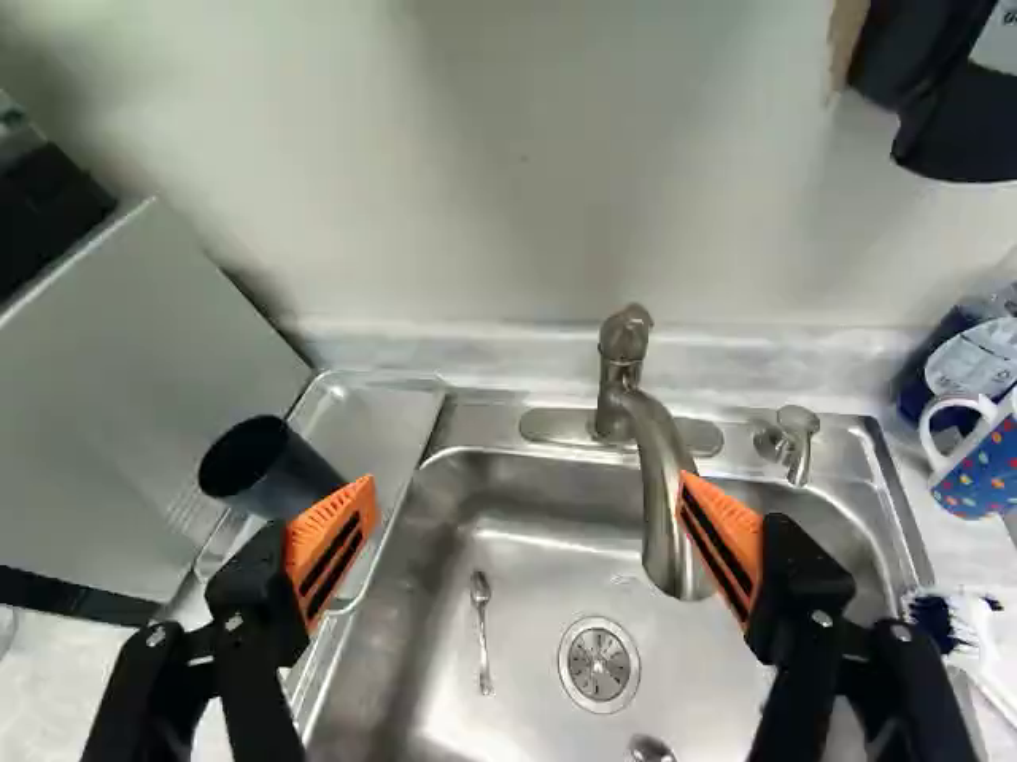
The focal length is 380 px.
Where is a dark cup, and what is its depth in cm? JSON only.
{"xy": [251, 456], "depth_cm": 40.1}
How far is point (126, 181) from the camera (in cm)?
45.8
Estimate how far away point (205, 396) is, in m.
0.45
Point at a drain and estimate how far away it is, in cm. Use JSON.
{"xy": [598, 659], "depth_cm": 54.0}
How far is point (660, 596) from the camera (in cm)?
56.8
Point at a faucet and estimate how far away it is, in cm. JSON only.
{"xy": [641, 419], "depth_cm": 29.4}
